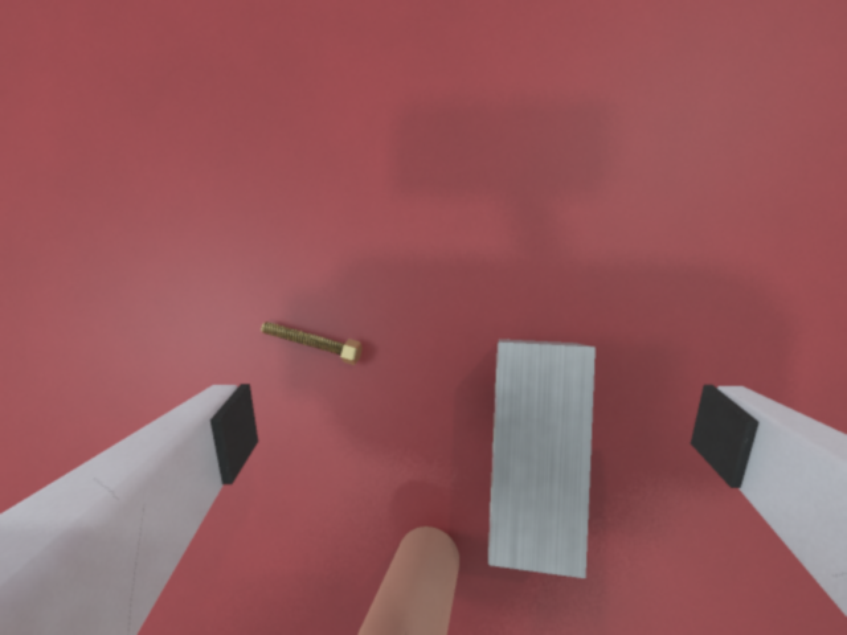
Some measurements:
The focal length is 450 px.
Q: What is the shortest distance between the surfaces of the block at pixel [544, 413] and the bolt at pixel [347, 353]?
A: 2.0 inches.
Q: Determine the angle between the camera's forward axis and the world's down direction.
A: 10°.
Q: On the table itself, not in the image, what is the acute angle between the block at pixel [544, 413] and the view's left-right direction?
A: 87°.
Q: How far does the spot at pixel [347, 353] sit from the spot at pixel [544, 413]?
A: 2.9 inches.
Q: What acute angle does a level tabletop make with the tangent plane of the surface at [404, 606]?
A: 90°.
